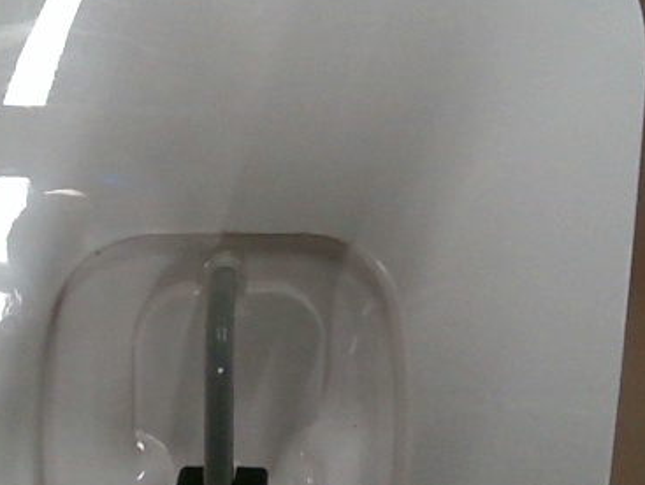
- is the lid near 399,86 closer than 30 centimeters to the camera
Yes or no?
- yes
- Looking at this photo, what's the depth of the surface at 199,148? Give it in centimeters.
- About 17.6 centimeters from the camera.
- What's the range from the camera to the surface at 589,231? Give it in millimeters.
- The depth is 196 millimeters.
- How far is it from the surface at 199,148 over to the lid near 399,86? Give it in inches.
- Roughly 2.2 inches.
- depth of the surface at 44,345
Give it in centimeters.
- Roughly 17.4 centimeters from the viewpoint.
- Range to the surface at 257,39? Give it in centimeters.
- 17.4 centimeters.
